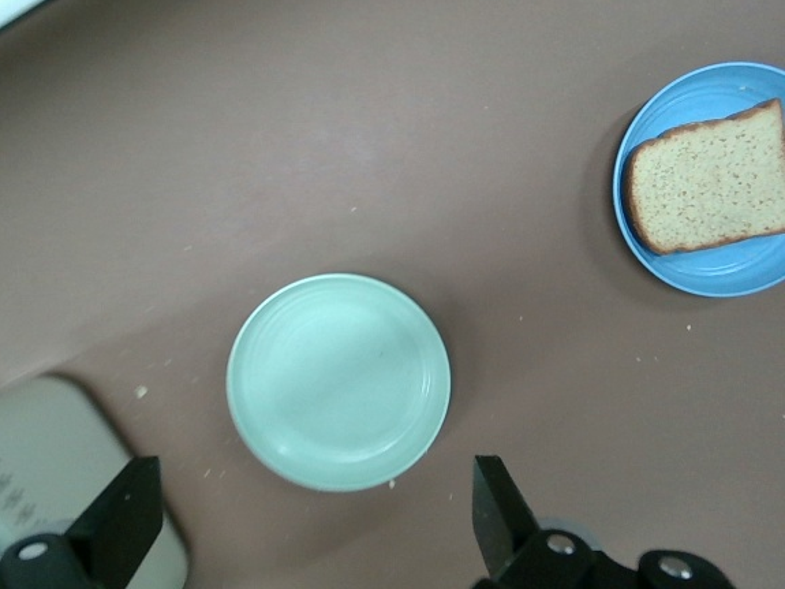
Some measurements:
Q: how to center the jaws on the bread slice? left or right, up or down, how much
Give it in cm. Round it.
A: 31 cm right, 11 cm up
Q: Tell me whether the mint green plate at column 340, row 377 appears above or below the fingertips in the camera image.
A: above
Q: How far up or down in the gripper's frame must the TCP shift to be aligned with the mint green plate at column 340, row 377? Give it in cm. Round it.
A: 7 cm down
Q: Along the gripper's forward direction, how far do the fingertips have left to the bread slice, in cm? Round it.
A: approx. 29 cm
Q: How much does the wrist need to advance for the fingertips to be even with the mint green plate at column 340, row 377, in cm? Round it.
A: approx. 32 cm
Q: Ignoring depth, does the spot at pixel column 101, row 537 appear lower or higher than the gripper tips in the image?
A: lower
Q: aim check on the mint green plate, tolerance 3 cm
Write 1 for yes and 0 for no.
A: 0
